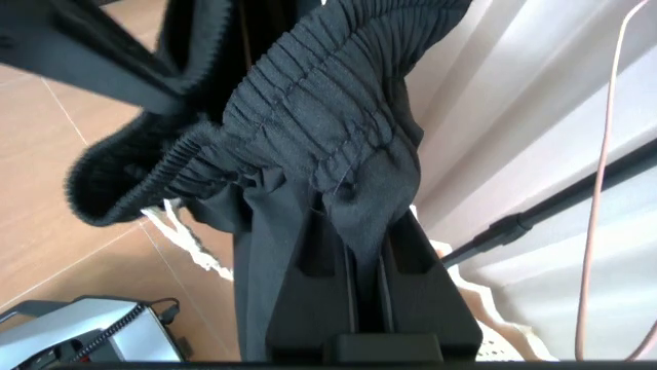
depth of the spot at 41,87
Measure in centimetres.
128.3
What is the distance between the camera and the spot at 552,38 (centimetres)?
61.1
Let me know the depth of the spot at 472,283. Measure in centimetres.
131.0
The spot at 78,303 is how far from the camera (centimetres)?
77.0
Looking at this photo, what's the depth of the spot at 546,340 (centimetres)?
116.7
Give the 3D distance separating the spot at 472,283 and the spot at 546,340. Measure in centimetres.
30.2
230 cm — is the spot at 16,189 closer than that to the camera? Return a boolean.
true
